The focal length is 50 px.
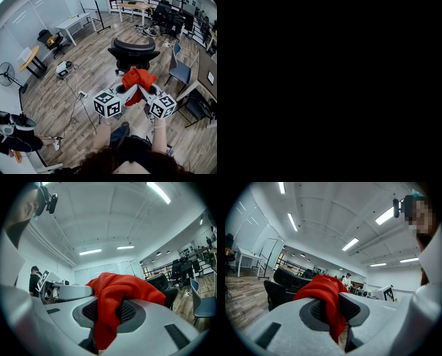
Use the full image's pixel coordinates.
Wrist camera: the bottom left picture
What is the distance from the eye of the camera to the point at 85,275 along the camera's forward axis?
11.877 ft

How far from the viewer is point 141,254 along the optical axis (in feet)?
13.253

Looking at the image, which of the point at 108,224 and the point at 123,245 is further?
the point at 123,245

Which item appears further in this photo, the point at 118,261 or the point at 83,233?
the point at 118,261

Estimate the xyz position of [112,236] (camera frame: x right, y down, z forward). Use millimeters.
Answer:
(202, -2172, 3096)

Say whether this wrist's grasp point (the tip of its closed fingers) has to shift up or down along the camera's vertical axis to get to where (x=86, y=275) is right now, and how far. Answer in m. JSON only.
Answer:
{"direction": "down", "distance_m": 0.443}

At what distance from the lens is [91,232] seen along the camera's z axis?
8.033 ft

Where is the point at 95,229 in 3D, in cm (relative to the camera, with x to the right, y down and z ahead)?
(-77.7, -218.8, 231.5)

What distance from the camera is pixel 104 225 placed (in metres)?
2.234

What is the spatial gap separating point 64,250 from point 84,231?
182.5 cm

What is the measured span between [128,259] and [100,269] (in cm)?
264.3

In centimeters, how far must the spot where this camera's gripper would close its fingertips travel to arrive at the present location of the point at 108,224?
324.0

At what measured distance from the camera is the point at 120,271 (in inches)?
159.68

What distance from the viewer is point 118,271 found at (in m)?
4.037

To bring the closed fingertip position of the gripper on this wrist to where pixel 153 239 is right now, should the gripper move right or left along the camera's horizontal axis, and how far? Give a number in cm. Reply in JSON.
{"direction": "right", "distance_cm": 302.0}

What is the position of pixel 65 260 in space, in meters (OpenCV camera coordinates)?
(-2.534, -0.520, 2.414)

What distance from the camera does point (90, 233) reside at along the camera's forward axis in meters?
2.474

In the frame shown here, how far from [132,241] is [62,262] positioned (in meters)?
5.378

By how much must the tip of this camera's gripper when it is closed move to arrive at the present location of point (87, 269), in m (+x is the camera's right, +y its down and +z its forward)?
(-1.684, -0.038, 3.635)

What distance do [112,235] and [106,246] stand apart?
0.886 m

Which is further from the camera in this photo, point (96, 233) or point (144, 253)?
point (144, 253)

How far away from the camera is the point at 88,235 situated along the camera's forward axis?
2.583m

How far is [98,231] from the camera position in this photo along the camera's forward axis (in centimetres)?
248.8

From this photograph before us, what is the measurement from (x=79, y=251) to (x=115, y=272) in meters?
3.227

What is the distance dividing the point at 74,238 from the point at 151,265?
926.7cm
